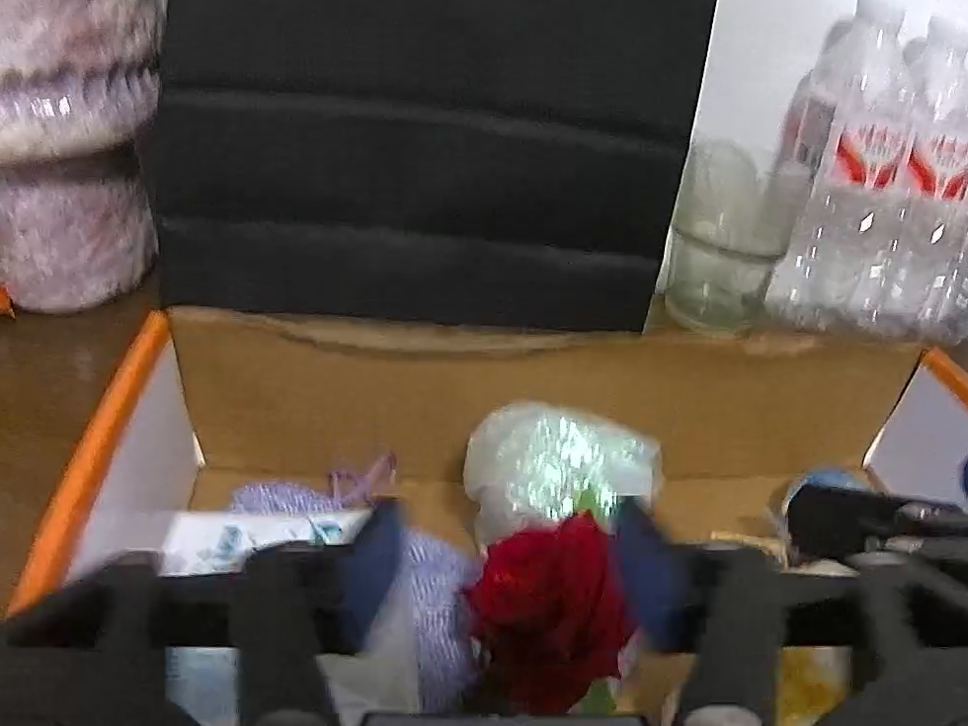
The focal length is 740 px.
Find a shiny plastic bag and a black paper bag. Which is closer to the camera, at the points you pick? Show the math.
Shiny plastic bag: pixel (563, 461), depth ≈ 23.0 cm
Black paper bag: pixel (444, 46), depth ≈ 31.7 cm
Comparison: 23.0 < 31.7
Closer: shiny plastic bag
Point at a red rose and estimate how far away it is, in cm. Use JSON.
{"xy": [553, 609], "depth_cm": 18.5}
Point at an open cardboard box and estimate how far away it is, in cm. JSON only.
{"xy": [415, 382], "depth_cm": 27.2}
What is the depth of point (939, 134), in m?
0.414
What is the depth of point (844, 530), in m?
0.160
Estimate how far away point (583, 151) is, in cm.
34.3
